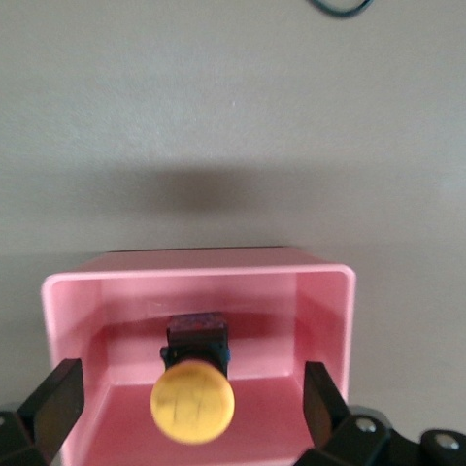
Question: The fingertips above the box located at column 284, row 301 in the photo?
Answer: no

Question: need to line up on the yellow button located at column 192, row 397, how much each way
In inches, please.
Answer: left: 0.1 inches and down: 0.5 inches

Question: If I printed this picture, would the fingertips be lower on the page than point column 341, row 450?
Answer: no

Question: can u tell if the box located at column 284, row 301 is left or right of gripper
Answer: right

